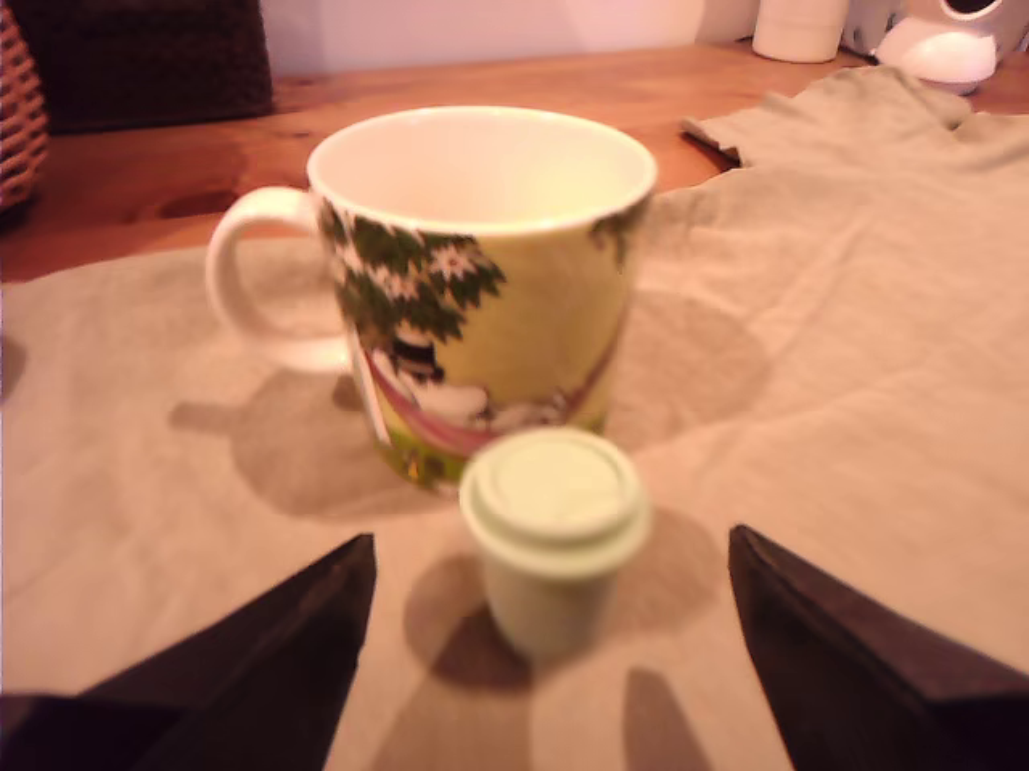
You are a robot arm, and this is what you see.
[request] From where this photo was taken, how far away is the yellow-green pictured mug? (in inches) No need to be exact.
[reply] About 6 in.
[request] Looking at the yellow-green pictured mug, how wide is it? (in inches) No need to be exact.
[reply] Something like 4 in.
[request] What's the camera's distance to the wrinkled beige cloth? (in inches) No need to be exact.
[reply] It's about 9 in away.
